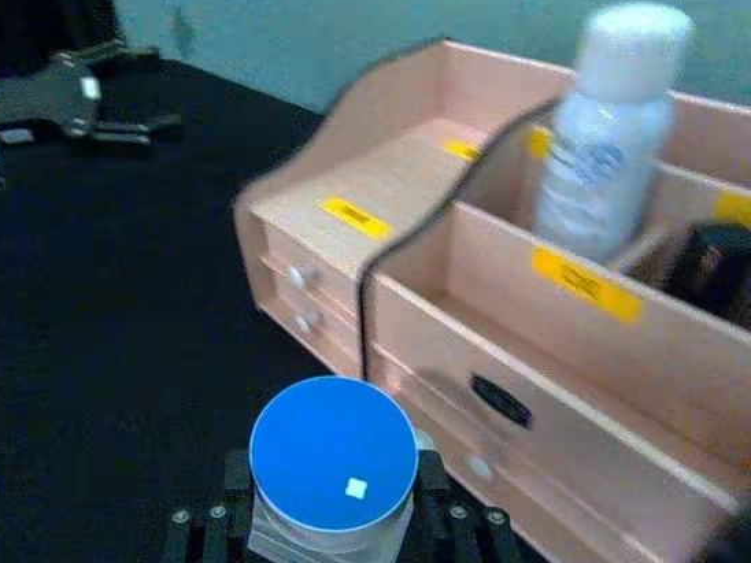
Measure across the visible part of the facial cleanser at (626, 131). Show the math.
Actual span ≈ 4.3 cm
Edges: (558, 109), (663, 144)
Apparent span = √((663 - 558)² + (144 - 109)²) = 111 px
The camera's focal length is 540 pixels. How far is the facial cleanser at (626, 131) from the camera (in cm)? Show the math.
Distance = focal length · actual span / apparent span = 540 · 4.3 / 111 = 20.9 cm
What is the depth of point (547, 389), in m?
0.202
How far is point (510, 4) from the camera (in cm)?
40.4
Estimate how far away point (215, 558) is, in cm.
12.3
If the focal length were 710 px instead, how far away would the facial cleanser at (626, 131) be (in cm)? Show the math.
Distance = focal length · actual span / apparent span = 710 · 4.3 / 111 = 27.5 cm
